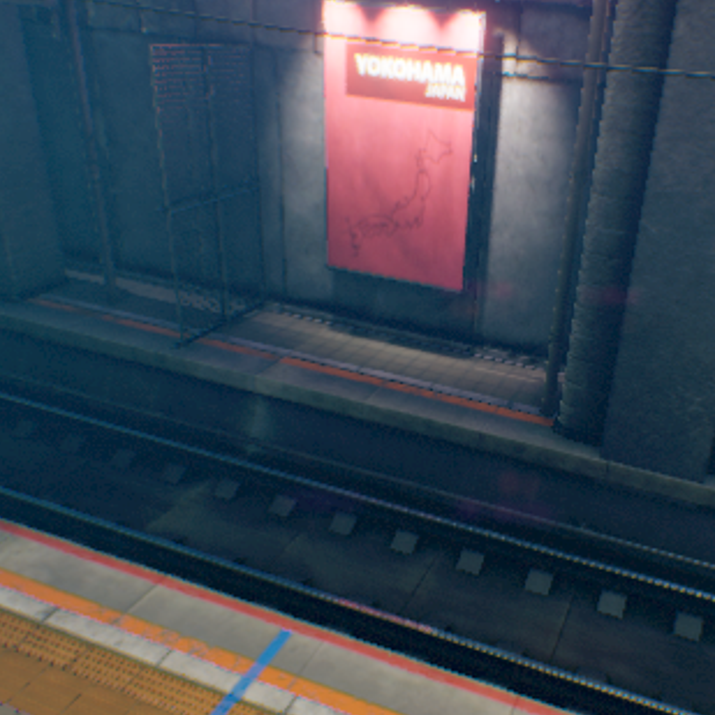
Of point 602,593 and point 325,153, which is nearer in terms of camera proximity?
point 602,593

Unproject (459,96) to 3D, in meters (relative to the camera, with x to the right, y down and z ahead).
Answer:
(1.67, -4.06, 11.59)

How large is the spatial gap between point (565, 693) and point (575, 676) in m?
0.24

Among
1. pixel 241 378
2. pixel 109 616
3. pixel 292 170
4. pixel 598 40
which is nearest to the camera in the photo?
pixel 109 616

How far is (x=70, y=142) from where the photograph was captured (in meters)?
16.7

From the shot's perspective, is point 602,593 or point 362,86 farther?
point 362,86

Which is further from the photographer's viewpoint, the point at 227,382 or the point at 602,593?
the point at 227,382

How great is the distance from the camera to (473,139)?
11757mm

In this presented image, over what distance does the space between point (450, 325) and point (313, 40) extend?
214 inches

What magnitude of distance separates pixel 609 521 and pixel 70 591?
7.01 metres

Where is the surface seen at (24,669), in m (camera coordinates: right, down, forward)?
(-2.96, 2.89, 7.36)

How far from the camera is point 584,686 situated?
309 inches

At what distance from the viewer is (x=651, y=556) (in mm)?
10150

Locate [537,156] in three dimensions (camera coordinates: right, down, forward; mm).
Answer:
(3030, -3298, 11959)

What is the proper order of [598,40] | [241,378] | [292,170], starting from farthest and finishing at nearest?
[292,170] > [241,378] > [598,40]

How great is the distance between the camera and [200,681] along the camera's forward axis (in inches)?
280

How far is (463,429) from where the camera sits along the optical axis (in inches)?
446

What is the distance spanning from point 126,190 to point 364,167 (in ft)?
19.7

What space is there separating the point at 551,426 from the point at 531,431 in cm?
37

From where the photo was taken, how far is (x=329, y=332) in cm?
1461

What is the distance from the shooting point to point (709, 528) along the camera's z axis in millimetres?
9846

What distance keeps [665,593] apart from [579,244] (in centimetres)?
586

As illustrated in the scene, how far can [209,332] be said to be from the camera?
46.9 feet
